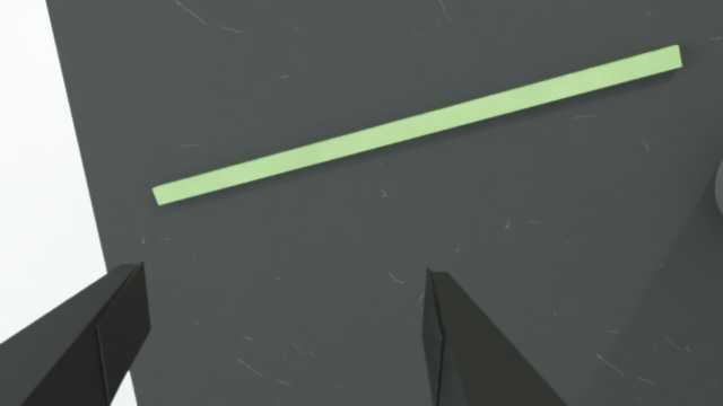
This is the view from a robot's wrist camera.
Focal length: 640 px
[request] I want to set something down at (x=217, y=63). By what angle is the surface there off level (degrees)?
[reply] 0 degrees.
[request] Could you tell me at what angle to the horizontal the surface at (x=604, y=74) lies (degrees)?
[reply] 0 degrees.
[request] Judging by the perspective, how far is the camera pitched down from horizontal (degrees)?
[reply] 71 degrees.
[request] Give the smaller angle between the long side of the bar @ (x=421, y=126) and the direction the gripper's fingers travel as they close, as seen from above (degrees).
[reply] 18 degrees.
